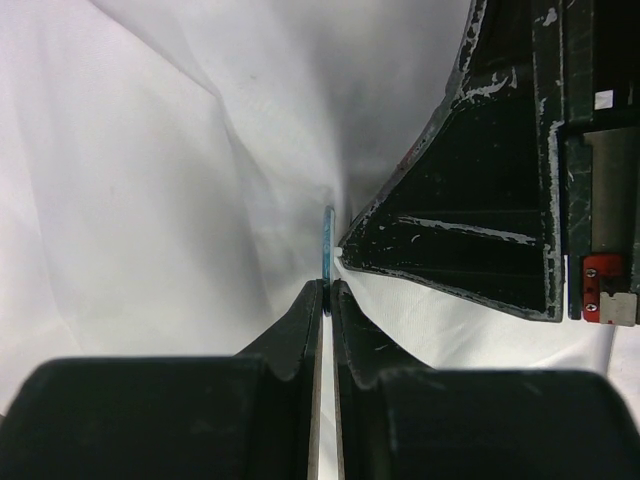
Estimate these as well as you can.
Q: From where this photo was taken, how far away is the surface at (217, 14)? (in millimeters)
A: 146 millimeters
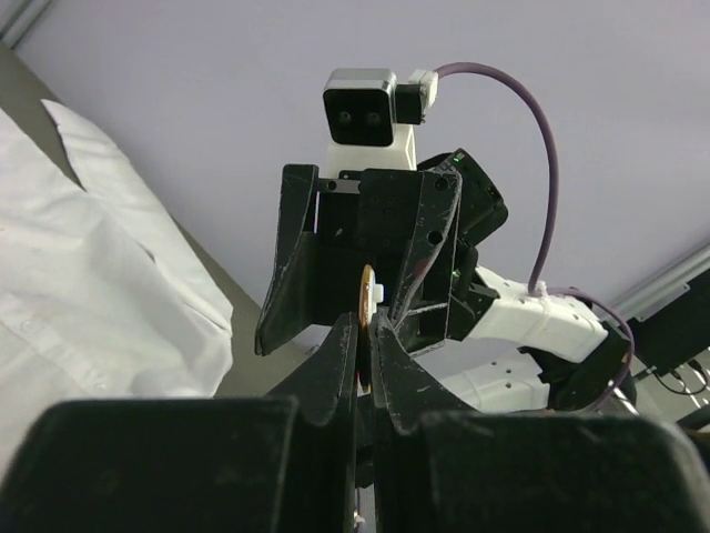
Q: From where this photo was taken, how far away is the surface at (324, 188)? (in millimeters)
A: 278 millimeters
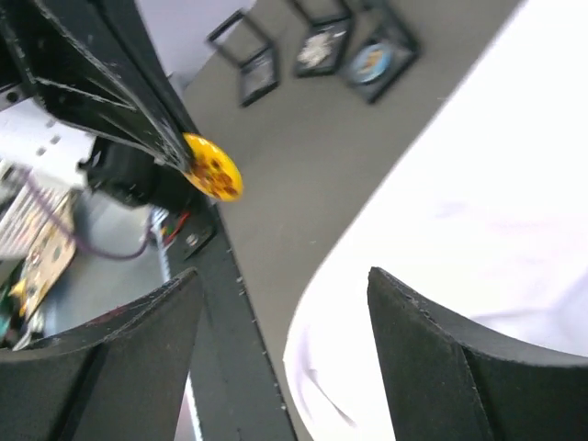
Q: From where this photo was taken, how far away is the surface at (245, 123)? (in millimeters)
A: 510 millimeters
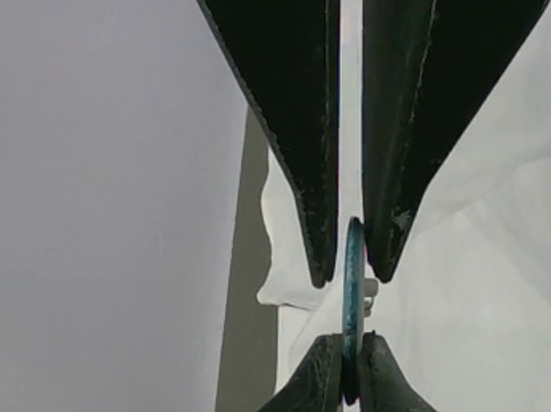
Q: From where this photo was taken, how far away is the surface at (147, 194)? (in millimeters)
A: 685 millimeters
